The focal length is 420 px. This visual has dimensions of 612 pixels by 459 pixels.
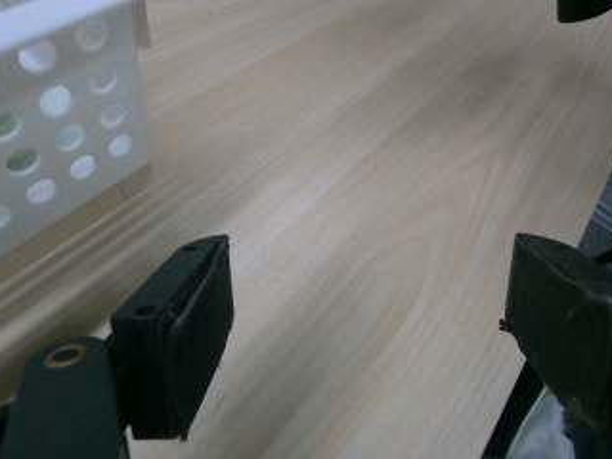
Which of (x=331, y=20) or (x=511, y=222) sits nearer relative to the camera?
(x=511, y=222)

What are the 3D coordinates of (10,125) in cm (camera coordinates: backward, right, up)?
(-11.5, -7.7, 2.7)

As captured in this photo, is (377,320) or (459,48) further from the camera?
(459,48)

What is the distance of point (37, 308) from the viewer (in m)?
0.142

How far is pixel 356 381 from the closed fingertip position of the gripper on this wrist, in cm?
5.7

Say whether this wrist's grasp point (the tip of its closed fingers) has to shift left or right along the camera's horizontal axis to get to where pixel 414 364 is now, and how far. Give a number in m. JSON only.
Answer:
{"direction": "right", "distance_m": 0.022}

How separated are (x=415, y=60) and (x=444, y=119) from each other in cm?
5.1

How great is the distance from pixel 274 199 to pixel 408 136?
0.085 metres

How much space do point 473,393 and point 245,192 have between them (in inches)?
4.75

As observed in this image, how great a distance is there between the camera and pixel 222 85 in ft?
0.695

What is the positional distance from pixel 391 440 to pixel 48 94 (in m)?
0.146

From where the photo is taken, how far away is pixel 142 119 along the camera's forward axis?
153 mm

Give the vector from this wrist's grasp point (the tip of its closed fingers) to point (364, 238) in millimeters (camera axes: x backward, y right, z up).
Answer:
(-66, 7, 4)

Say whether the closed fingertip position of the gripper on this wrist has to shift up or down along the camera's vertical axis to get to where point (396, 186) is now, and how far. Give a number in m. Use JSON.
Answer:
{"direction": "up", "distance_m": 0.028}

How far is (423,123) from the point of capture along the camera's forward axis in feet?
0.737

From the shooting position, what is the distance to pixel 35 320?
140 mm

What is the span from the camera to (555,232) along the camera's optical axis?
7.86 inches

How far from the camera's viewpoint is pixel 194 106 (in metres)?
0.201

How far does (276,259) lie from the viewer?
166 millimetres

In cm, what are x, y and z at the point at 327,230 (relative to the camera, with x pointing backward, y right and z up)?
(-17.7, 1.0, 0.0)

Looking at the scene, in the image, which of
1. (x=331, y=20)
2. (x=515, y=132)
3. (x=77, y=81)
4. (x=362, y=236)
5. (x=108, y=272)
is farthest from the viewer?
(x=331, y=20)

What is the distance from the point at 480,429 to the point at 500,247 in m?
0.083

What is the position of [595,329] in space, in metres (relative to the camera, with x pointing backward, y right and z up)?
(-0.064, 0.048, -0.016)

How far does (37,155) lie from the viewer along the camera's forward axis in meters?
0.128

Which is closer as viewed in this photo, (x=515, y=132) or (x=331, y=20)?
(x=515, y=132)

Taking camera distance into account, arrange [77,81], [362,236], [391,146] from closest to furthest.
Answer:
[77,81] → [362,236] → [391,146]

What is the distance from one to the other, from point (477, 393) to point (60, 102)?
166 millimetres
